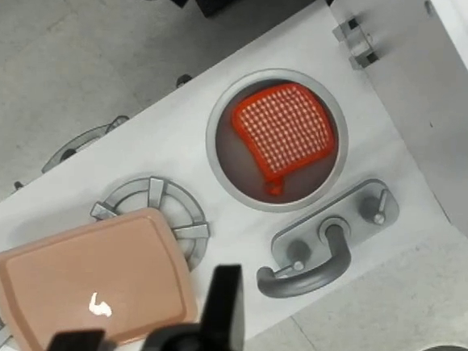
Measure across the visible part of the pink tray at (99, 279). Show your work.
Physical span ≈ 22.3 cm
Edge pixels: (1, 317), (184, 259)
Apparent span = √((184 - 1)² + (317 - 259)²) = 192 px
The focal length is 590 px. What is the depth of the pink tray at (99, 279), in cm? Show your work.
Depth = focal length × physical span / apparent span = 590 × 22.3 / 192 = 68.5 cm
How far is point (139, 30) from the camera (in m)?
1.05
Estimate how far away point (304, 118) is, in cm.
69.5
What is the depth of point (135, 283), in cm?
68.8
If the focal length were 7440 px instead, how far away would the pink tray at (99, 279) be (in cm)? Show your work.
Depth = focal length × physical span / apparent span = 7440 × 22.3 / 192 = 864.1 cm
